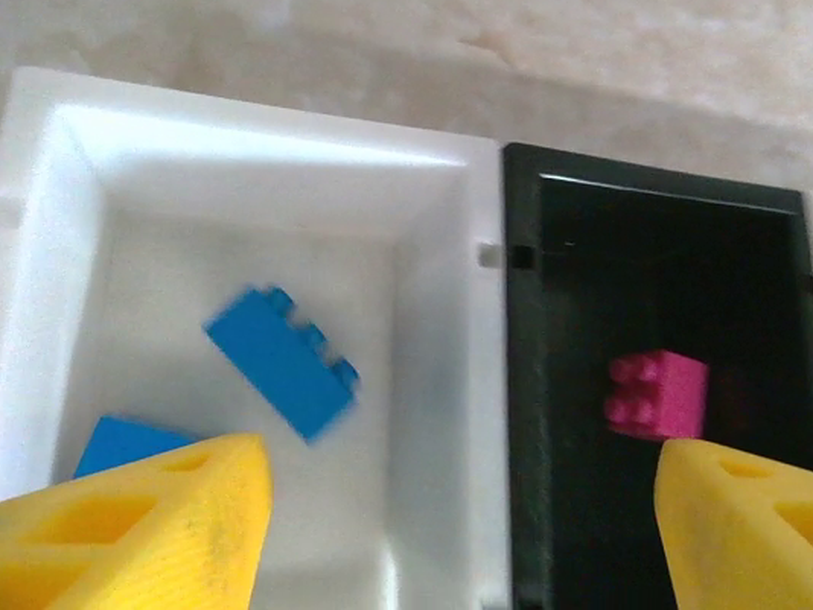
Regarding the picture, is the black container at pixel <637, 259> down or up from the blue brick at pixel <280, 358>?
Up
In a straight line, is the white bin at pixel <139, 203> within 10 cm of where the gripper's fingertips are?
No
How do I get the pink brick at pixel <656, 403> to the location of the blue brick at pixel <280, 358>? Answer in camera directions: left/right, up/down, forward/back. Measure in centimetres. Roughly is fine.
13 cm left, 3 cm up, 5 cm back
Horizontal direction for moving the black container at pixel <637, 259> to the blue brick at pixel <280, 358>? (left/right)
Left
